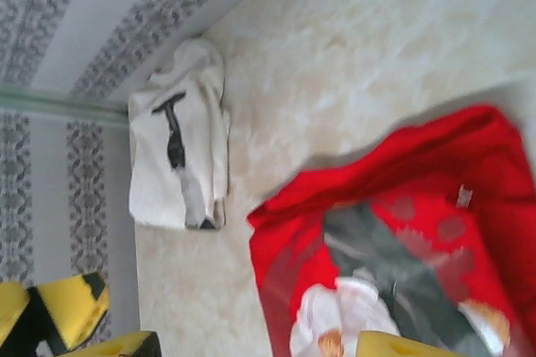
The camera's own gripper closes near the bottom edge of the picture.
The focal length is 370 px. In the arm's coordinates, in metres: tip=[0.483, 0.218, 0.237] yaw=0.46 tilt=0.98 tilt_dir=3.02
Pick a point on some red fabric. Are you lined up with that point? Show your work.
Red fabric: at (470, 148)
Where the gripper would land if lowered straight down: (523, 270)
Offset right in the image ≈ -0.028 m
Offset up in the image ≈ 0.077 m
Image right, in the arm's axes = (cos(yaw), sin(yaw)) = (cos(0.46), sin(0.46)) = (0.896, 0.444)
Image up, in the arm's axes = (-sin(yaw), cos(yaw)) = (-0.444, 0.896)
Move = offset right × image right + offset up × image up = -0.028 × (0.896, 0.444) + 0.077 × (-0.444, 0.896) = (-0.059, 0.057) m
Goal = tip + move = (0.483, 0.218) + (-0.059, 0.057) = (0.424, 0.275) m
Length of the move = √((-0.059)² + 0.057²) = 0.082 m
Lined up (within 0.02 m)? 0.082 ≥ 0.02, so no
